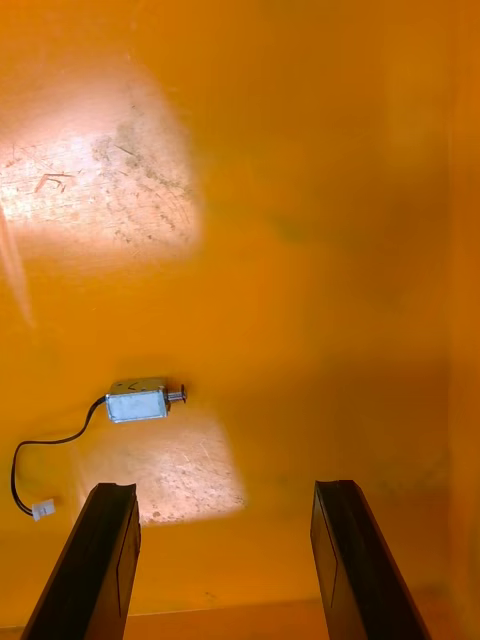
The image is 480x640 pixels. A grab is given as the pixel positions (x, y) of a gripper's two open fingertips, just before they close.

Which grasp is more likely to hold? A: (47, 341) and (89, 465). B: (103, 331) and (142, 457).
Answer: B

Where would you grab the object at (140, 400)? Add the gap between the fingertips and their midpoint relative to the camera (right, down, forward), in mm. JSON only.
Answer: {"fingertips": [[139, 352], [157, 434]], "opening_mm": 35, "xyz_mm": [-31, 32, 147]}

